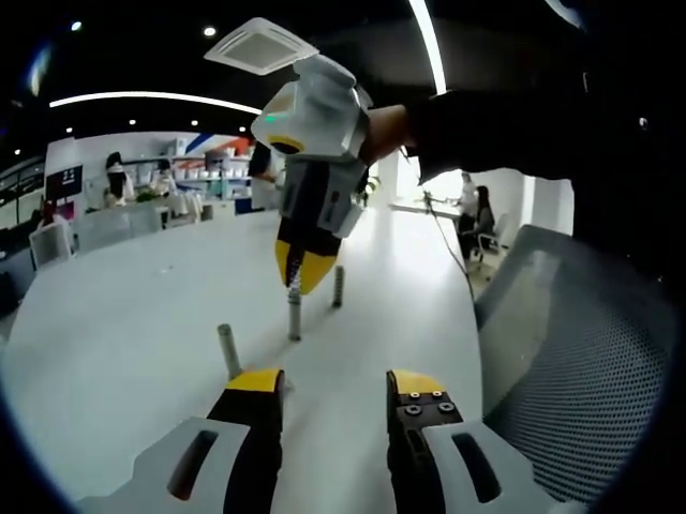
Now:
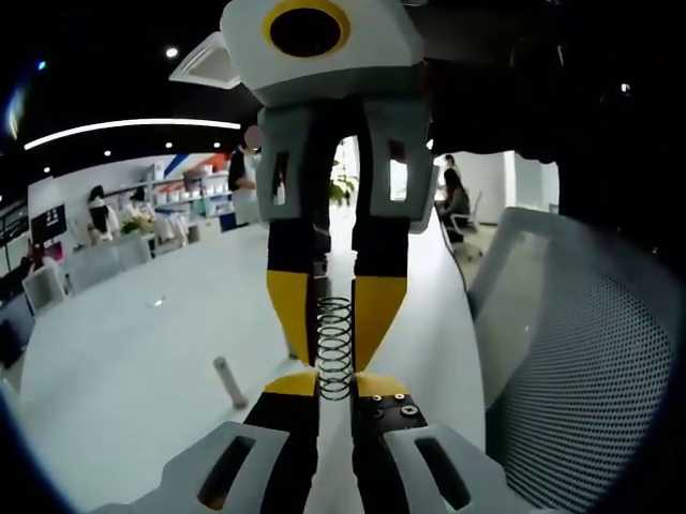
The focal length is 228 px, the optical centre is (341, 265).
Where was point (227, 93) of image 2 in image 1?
[260, 80]
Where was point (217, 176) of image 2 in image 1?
[238, 160]
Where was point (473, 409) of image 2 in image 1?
[472, 413]
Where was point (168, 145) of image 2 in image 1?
[194, 122]
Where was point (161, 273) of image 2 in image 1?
[170, 244]
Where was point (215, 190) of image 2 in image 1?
[235, 173]
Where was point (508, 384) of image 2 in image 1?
[508, 395]
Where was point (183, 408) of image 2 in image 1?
[175, 374]
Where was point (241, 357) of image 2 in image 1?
[244, 331]
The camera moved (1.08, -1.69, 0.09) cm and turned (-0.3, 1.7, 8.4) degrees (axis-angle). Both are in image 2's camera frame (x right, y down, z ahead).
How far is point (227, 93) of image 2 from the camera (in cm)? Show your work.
In image 1: (260, 80)
Lens distortion: too large to triangulate
Estimated depth ≈ 258.8 cm
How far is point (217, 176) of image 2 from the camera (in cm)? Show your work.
In image 1: (238, 160)
Lens distortion: too large to triangulate
Estimated depth ≈ 423.4 cm
